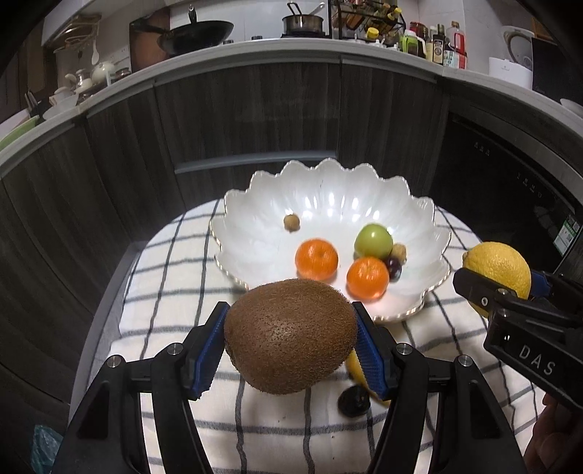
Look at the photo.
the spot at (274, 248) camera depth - 30cm
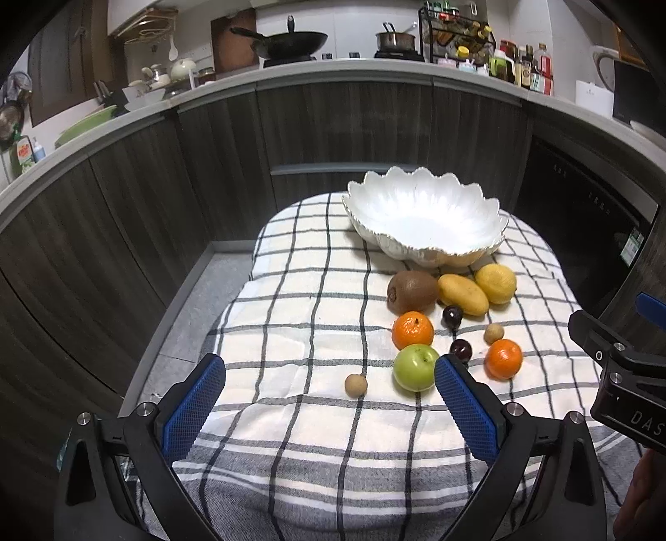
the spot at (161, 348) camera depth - 84cm
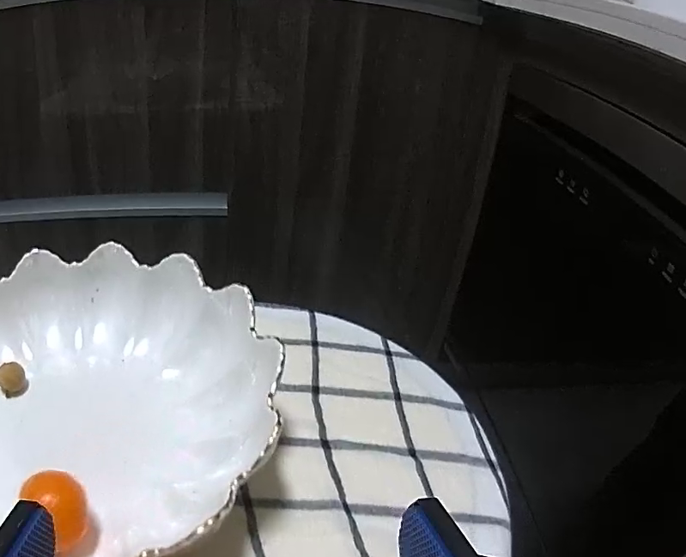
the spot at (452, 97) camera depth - 78cm
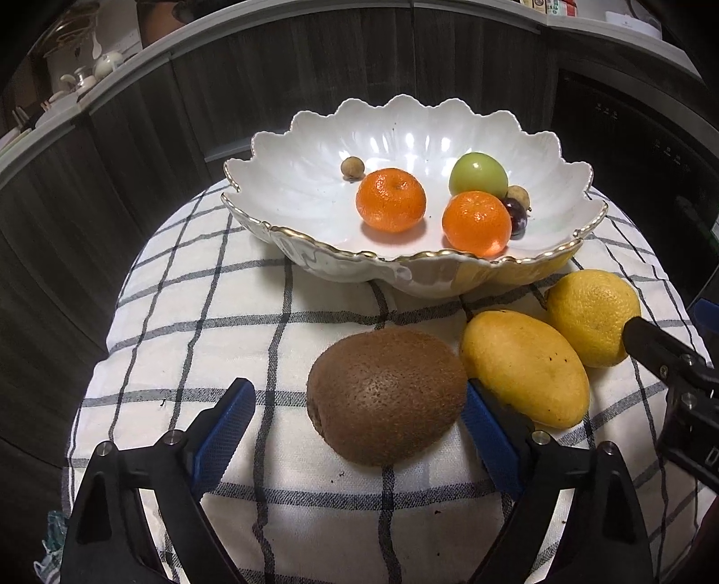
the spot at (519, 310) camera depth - 15cm
